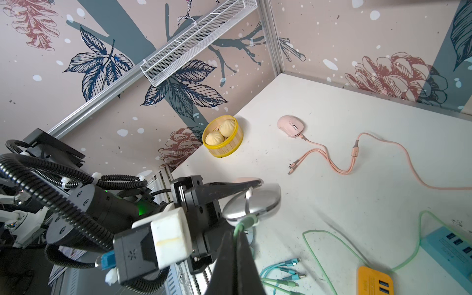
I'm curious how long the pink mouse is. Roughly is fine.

Looks like 4 inches.

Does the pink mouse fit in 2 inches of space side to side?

Nope

